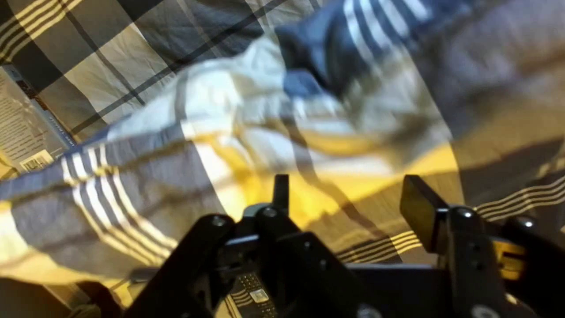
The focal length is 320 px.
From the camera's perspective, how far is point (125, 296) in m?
0.726

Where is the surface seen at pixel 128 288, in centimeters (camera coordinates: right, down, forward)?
(-34.3, 28.0, 71.0)

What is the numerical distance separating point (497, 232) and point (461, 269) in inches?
1.88

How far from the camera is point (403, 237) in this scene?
1.972 feet

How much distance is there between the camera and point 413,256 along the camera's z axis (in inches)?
24.19

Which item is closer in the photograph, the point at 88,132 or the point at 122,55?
the point at 122,55

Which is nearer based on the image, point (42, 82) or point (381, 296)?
point (381, 296)

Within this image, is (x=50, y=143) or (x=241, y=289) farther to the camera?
(x=241, y=289)

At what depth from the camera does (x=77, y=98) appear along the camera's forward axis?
0.545 m

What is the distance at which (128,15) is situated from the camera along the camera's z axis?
479 millimetres

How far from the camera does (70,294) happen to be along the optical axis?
1.734 m

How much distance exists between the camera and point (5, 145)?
56.3 centimetres

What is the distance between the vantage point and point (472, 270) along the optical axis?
8.5 centimetres

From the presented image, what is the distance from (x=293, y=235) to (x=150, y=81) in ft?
1.635

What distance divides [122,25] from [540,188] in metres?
0.708

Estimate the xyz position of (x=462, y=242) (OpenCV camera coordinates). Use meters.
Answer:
(0.053, 0.025, 0.097)

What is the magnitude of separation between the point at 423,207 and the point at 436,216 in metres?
0.012
